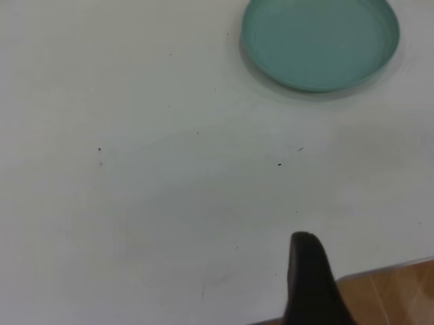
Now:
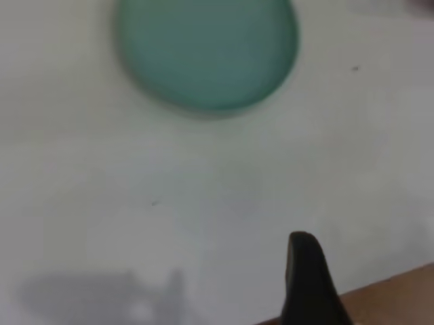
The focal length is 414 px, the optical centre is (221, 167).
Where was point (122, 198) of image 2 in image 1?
[249, 161]
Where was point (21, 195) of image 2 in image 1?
[174, 160]
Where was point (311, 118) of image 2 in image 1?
[419, 91]
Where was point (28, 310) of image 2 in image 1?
[179, 244]
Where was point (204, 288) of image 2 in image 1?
[325, 234]
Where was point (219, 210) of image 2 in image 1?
[334, 169]
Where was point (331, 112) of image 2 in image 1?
out of view
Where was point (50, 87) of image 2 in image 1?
[193, 86]
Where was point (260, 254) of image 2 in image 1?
[378, 207]
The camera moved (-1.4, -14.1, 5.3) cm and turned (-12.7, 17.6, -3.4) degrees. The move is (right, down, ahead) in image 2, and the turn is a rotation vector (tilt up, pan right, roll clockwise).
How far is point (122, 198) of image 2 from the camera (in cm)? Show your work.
Same point in image 1: (249, 161)
Lens distortion: small
Without the rotation = (249, 161) rotated by (12.7, -17.6, 3.4) degrees = (122, 63)
Disparity in y = 63 - 198 = -135 px
Pixels from centre = 63 - 167 = -104 px
Depth = (focal length * move down - pixels from centre * move ahead) / disparity = (414 * (-14.1) - (-104) * 5.3) / (-135) = (-5837.4 - (-551.2)) / (-135) = -5286.2 / (-135) = 39.2 cm
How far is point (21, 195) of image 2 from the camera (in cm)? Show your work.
Same point in image 1: (174, 160)
Lens distortion: small
Without the rotation = (174, 160) rotated by (12.7, -17.6, 3.4) degrees = (35, 53)
Disparity in y = 53 - 195 = -142 px
Pixels from centre = 53 - 167 = -114 px
Depth = (focal length * move down - pixels from centre * move ahead) / disparity = (414 * (-14.1) - (-114) * 5.3) / (-142) = (-5837.4 - (-604.2)) / (-142) = -5233.2 / (-142) = 36.9 cm
